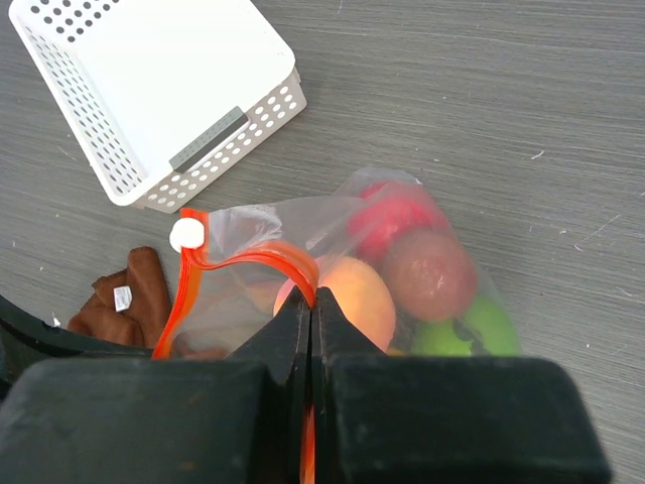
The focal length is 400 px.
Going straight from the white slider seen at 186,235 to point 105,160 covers 0.264 m.
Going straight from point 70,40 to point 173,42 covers 0.133 m.
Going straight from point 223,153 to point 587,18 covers 0.365 m.
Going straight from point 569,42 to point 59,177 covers 0.576 m.
